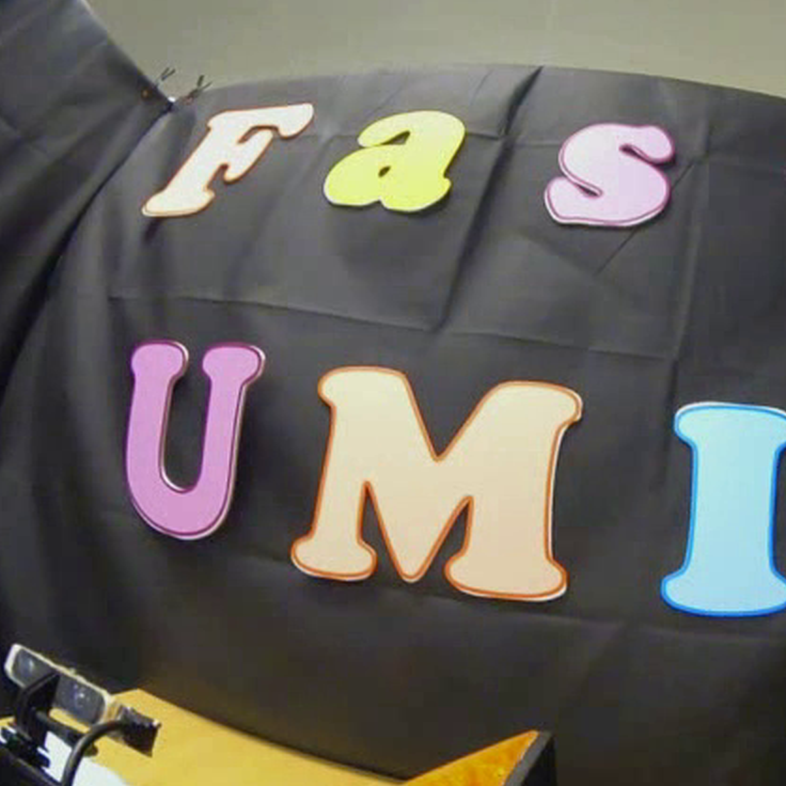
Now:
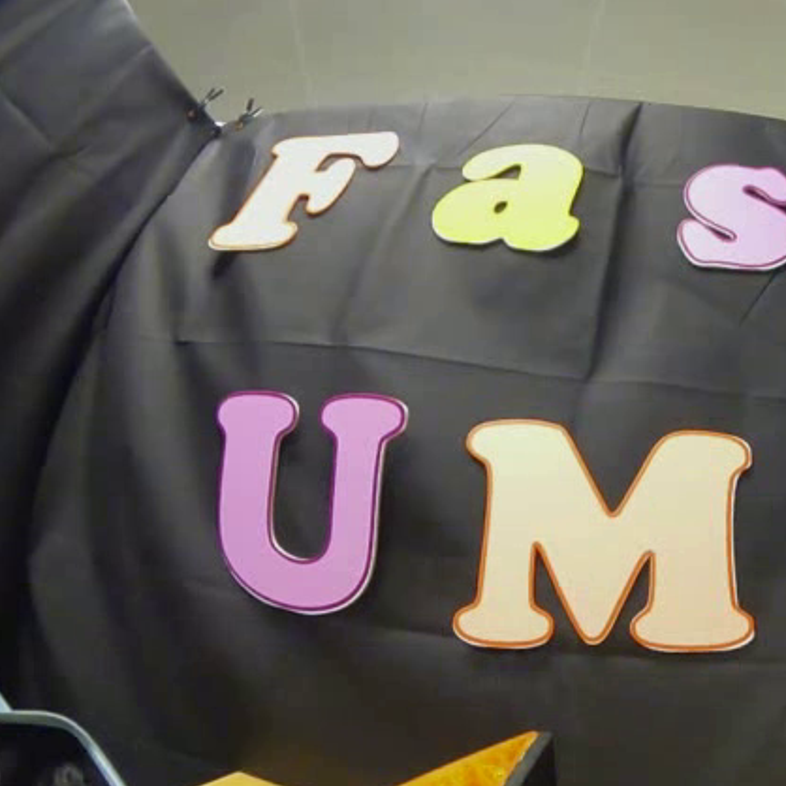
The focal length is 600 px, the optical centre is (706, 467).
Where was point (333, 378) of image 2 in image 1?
[220, 330]
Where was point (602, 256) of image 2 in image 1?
[469, 214]
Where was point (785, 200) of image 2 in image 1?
[660, 157]
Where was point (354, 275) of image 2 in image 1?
[252, 236]
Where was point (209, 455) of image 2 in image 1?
[123, 398]
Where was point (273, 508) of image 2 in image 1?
[164, 444]
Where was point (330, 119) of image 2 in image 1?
[263, 92]
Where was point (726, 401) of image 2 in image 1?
[567, 354]
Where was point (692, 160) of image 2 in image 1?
[576, 121]
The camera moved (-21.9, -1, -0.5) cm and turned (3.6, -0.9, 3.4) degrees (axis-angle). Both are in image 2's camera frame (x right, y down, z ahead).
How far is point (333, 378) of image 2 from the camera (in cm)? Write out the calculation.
Match in image 1: (220, 330)
Lens distortion: too large to triangulate
Depth by eye ≈ 68.3 cm
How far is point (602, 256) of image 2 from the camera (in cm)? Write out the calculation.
Match in image 1: (469, 214)
Lens distortion: too large to triangulate
Depth by eye ≈ 81.6 cm
